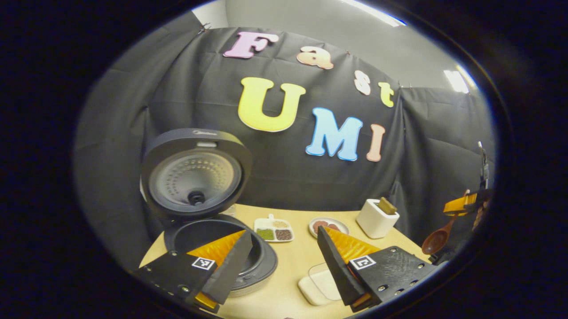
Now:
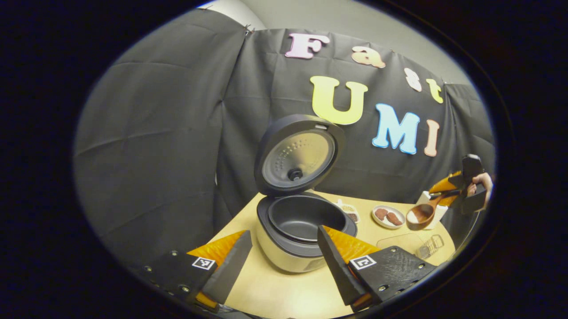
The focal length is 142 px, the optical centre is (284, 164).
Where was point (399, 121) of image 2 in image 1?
[338, 127]
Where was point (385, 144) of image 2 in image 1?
[321, 152]
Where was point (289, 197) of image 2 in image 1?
[197, 222]
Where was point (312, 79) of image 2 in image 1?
[244, 80]
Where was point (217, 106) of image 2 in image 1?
[140, 113]
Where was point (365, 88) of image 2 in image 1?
[303, 91]
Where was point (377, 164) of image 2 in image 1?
[311, 173]
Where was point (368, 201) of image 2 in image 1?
[304, 214]
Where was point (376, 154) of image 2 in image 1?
[310, 163]
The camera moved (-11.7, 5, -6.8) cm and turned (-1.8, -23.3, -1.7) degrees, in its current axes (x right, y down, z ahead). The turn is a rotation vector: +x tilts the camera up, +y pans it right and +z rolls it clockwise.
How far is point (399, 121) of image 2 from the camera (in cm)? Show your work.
Match in image 1: (338, 127)
Lens distortion: too large to triangulate
Depth by eye ≈ 65.6 cm
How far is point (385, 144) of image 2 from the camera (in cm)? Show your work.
Match in image 1: (321, 152)
Lens distortion: too large to triangulate
Depth by eye ≈ 72.2 cm
